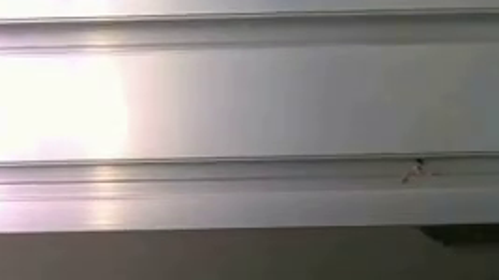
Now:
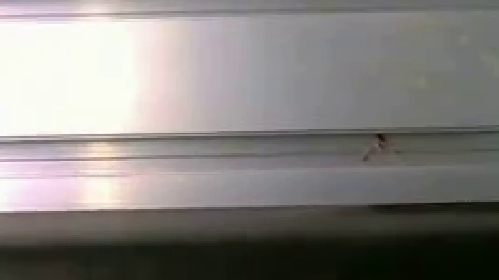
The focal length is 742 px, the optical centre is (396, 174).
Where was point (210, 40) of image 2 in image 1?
[214, 77]
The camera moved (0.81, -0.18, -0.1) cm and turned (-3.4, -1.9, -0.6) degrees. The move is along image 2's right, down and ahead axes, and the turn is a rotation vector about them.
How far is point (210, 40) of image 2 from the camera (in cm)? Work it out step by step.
Same point in image 1: (214, 77)
Lens distortion: small
Without the rotation = (214, 77) rotated by (3.4, 1.9, 0.6) degrees = (240, 31)
Shift in x = 240 - 210 = 30 px
Pixels from centre = 240 - 396 = -156 px
Depth = (focal length × move right - pixels from centre × move ahead) / shift = (742 × 0.81 - (-156) × (-0.1)) / 30 = (601.02 - 15.6) / 30 = 585.42 / 30 = 19.5 cm
